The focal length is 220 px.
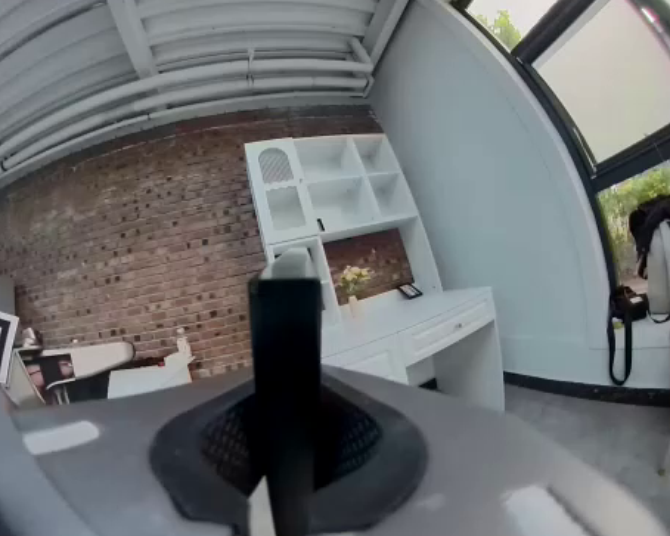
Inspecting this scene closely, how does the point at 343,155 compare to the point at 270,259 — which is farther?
the point at 343,155

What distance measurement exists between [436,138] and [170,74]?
1866mm

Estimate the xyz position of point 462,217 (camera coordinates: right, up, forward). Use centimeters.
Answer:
(85.0, 31.6, 139.3)

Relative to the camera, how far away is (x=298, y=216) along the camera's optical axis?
3.831 feet

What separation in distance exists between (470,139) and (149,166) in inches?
85.39

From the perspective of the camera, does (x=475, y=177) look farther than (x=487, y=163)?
Yes

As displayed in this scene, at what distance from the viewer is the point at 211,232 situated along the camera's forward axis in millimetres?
1279

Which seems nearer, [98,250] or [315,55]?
[98,250]

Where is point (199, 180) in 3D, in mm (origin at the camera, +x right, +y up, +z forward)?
(-922, 604, 1289)

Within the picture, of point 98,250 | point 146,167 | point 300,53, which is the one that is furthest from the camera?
point 300,53

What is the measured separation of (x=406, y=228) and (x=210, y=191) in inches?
54.54

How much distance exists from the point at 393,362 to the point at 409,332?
0.426 ft

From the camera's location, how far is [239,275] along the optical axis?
130.6 centimetres

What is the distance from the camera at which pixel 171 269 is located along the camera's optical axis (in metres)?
1.166

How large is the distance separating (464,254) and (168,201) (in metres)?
2.036

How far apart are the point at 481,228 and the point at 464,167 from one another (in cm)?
39.1

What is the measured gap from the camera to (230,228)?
4.340ft

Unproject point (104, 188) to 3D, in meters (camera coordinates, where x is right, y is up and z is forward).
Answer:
(-1.653, 0.565, 1.030)

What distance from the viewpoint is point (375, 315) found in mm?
1250

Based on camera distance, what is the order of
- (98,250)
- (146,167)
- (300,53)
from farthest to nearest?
(300,53)
(146,167)
(98,250)

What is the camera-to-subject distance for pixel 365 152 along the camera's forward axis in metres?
1.553

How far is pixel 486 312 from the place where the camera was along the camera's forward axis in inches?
40.39

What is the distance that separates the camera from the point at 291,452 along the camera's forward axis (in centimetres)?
8.6
